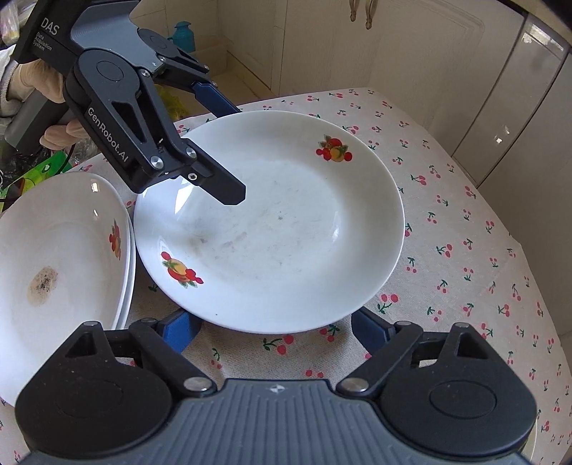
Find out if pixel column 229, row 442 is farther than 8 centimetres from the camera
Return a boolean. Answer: false
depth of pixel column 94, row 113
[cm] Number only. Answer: 8.6
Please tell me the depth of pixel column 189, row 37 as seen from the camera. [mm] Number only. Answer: 1073
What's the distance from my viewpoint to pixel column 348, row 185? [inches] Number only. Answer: 8.0
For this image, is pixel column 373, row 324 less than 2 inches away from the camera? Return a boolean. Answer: false
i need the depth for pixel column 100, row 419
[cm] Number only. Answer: 3.7
